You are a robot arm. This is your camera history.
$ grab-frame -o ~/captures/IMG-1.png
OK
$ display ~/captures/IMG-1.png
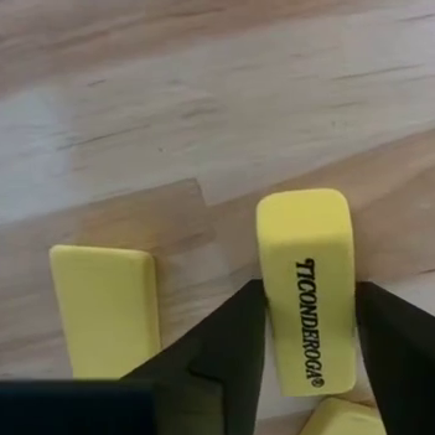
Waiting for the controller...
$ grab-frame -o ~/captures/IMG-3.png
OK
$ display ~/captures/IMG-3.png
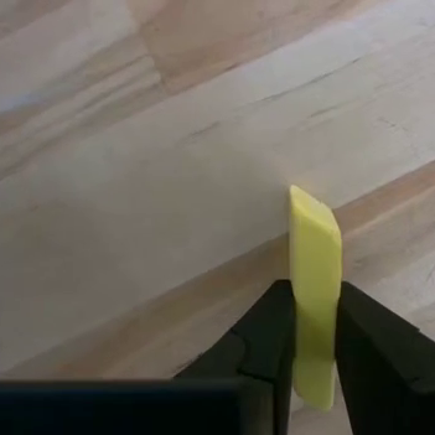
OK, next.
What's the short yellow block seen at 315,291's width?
Roughly 10 millimeters.
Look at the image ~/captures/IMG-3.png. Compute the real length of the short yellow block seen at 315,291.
Roughly 53 millimeters.
